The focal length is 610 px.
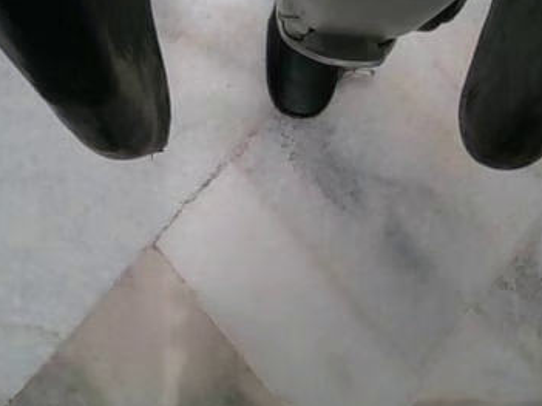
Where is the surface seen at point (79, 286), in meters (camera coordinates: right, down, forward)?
(-0.186, 0.081, 0.612)

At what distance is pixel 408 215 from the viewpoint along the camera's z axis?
0.61 metres

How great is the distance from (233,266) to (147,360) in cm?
12.7

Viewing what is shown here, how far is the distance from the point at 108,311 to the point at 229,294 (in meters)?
0.12

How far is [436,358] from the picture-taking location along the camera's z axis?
612mm

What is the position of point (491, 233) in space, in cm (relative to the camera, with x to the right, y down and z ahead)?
(22.4, 3.1, 60.8)

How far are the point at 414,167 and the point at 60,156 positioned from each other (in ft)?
1.15

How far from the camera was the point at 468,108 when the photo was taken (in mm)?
106

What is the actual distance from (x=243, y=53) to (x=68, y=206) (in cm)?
22.8

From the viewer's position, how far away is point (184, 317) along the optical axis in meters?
0.61

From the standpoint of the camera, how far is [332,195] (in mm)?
610

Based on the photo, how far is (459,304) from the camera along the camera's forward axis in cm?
61.0

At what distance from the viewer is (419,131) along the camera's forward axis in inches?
23.89

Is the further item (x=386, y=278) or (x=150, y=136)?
(x=386, y=278)

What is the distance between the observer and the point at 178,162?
610 millimetres

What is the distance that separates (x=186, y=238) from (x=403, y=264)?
21.8 cm

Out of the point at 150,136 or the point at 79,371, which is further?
the point at 79,371

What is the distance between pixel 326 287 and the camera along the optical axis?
0.61 metres

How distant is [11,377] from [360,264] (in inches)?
14.23

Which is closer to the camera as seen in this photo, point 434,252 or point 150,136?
point 150,136

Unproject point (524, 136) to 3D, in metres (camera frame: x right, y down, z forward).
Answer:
(0.039, -0.010, 0.091)
